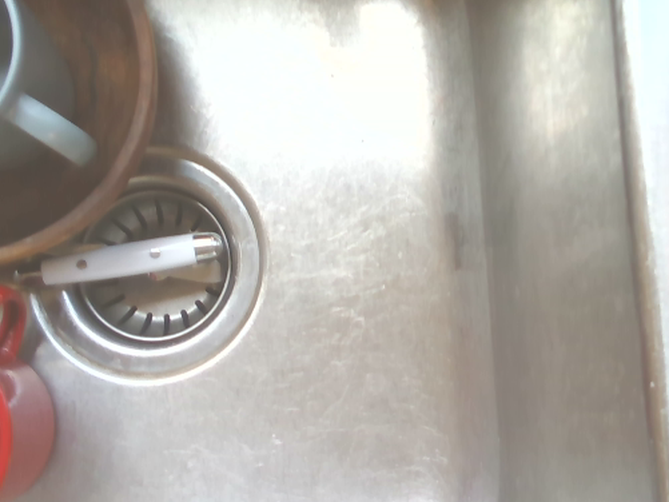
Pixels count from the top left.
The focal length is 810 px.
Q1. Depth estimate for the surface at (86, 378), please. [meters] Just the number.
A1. 0.419

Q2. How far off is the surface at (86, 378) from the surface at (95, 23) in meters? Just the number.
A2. 0.178

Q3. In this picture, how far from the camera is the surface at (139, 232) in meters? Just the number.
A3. 0.427

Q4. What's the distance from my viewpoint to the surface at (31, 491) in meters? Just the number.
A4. 0.419

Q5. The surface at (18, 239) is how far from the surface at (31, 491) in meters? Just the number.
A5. 0.130

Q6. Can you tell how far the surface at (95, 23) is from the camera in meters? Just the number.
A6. 0.397

